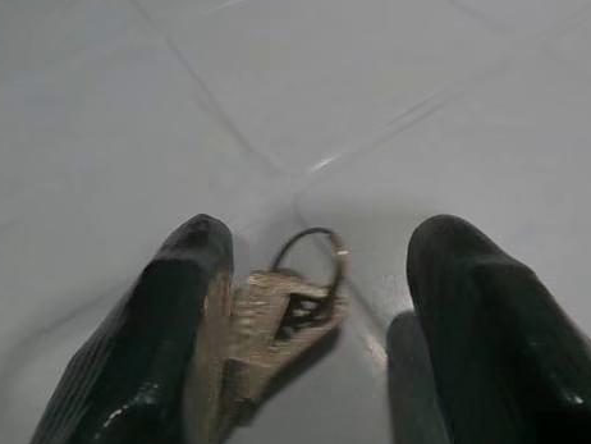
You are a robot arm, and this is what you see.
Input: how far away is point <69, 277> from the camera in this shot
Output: Roughly 0.124 metres.
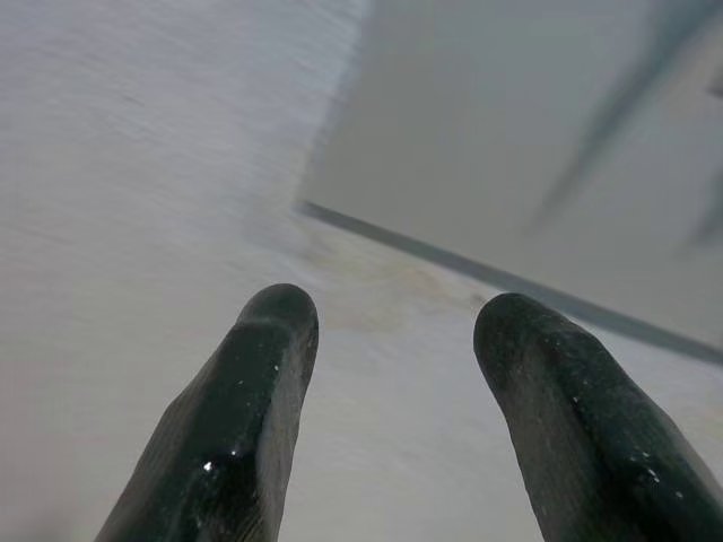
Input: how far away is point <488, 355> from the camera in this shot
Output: Roughly 0.098 metres.
